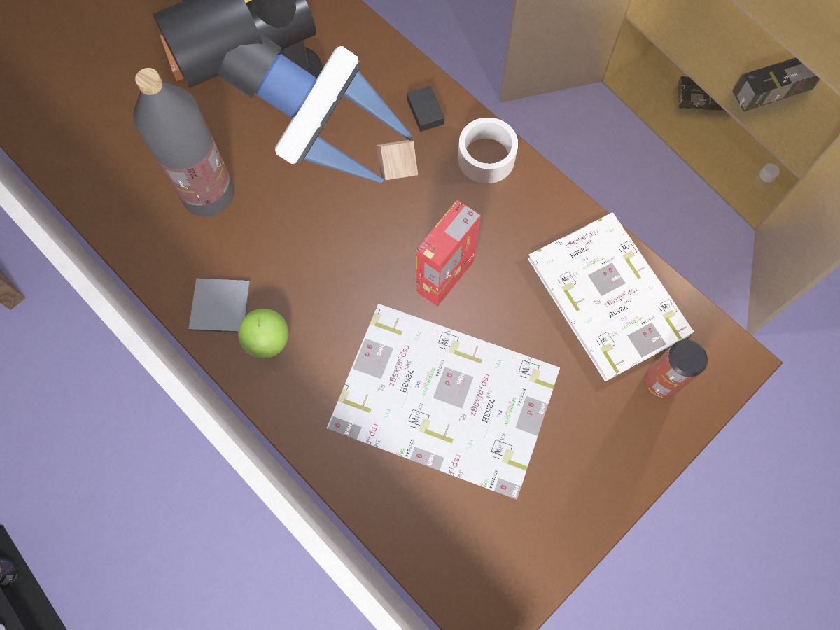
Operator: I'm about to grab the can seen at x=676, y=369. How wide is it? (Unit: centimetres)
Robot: Approximately 4.9 cm
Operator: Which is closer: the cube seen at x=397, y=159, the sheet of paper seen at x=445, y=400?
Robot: The cube
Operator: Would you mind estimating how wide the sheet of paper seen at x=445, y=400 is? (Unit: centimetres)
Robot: Approximately 20.8 cm
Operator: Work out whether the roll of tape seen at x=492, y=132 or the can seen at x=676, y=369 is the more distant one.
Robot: The roll of tape
